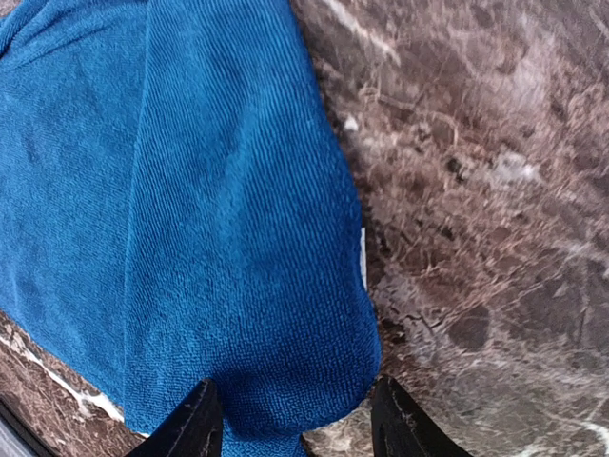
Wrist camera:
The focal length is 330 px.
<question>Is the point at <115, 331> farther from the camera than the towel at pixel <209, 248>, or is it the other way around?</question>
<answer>the point at <115, 331></answer>
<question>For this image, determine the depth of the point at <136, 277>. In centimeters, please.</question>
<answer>11.2 cm</answer>
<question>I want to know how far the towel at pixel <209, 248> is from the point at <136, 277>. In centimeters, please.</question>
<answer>3.4 cm</answer>
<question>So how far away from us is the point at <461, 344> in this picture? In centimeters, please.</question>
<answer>9.7 cm</answer>
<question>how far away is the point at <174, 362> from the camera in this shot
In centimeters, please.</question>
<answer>11.1 cm</answer>
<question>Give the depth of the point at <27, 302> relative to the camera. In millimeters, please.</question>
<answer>138 mm</answer>
